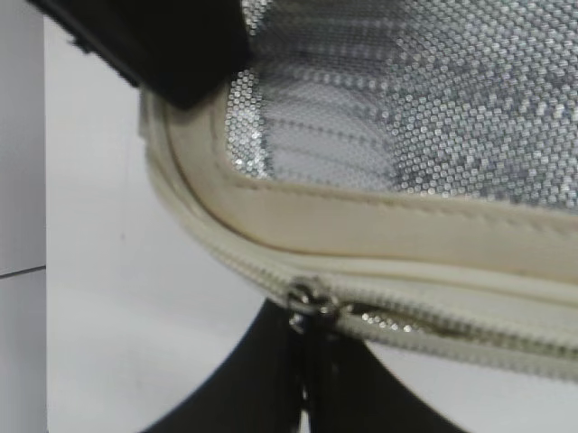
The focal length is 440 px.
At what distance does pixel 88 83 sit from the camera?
0.310 m

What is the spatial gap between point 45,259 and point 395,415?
14.68 inches

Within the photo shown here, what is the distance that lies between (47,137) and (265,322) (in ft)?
1.009

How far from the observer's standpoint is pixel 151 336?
12.04 inches

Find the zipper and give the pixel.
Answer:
[424, 311]

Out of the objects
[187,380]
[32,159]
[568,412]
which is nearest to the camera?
[568,412]

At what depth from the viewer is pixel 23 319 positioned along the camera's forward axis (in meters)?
0.358

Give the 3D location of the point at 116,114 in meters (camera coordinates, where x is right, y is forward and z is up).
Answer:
(-0.116, 0.300, 0.059)

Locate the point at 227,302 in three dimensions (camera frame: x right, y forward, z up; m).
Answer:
(-0.038, 0.272, -0.062)

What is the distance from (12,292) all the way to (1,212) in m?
0.064

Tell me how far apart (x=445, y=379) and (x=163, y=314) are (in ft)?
0.592

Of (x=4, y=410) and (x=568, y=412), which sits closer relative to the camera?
(x=568, y=412)

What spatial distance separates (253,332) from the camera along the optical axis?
93 millimetres

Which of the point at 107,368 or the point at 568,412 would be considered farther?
the point at 107,368

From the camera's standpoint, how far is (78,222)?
33.0 cm

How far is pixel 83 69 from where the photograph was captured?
0.311 meters

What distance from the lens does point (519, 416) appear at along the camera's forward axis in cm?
20.2

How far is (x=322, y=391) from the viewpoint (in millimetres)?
73
